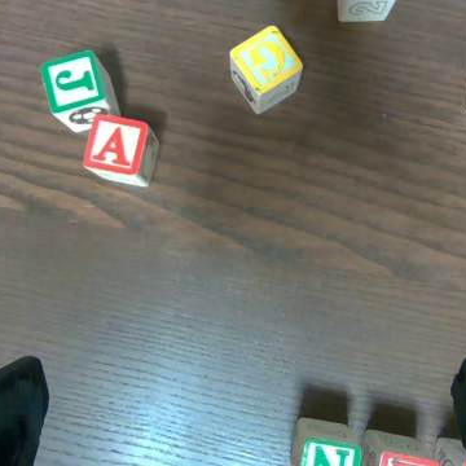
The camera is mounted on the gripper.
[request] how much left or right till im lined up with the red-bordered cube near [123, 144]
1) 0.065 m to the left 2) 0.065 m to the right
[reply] 1)
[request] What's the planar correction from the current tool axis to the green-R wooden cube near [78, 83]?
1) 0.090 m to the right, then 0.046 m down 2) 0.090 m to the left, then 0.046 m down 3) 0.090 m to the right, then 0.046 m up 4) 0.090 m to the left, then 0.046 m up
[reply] 4)
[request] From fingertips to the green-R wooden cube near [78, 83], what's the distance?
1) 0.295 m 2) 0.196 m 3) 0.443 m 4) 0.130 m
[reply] 2)
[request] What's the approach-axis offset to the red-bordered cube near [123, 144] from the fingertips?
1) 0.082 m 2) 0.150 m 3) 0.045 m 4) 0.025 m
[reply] 2)
